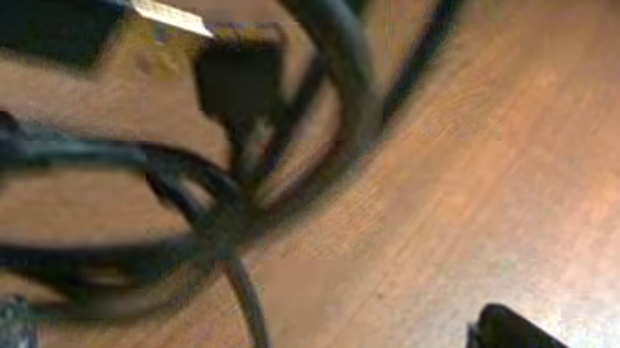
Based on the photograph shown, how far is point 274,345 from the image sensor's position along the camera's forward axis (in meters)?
0.364

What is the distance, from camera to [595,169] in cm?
54.9

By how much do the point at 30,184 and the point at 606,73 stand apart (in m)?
0.587

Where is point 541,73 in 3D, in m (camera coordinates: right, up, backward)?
(0.238, 0.105, -0.631)

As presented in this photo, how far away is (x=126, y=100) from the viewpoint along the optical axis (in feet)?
1.499

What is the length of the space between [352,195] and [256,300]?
118 millimetres

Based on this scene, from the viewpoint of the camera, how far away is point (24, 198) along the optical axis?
0.380 m

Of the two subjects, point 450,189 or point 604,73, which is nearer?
point 450,189

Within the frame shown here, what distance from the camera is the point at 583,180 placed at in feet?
1.757

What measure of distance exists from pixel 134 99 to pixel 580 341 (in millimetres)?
362

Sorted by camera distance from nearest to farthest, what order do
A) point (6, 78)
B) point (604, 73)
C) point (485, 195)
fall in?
point (6, 78)
point (485, 195)
point (604, 73)

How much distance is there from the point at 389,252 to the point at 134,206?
17.8 centimetres

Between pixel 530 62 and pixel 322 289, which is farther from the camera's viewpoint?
pixel 530 62

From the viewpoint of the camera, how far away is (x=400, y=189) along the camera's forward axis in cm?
47.1

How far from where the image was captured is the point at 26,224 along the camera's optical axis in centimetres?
37.0

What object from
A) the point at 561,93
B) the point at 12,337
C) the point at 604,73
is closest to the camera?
the point at 12,337

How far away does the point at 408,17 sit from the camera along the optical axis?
63.5 centimetres

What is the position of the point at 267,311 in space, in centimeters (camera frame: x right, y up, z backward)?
(-2.7, -8.4, -37.7)

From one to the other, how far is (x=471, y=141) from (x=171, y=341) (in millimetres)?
309

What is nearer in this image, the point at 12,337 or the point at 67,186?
the point at 12,337

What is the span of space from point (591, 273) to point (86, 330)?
0.359 meters

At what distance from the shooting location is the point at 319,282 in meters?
0.400

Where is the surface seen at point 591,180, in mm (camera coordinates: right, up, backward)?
(241, -4, -538)
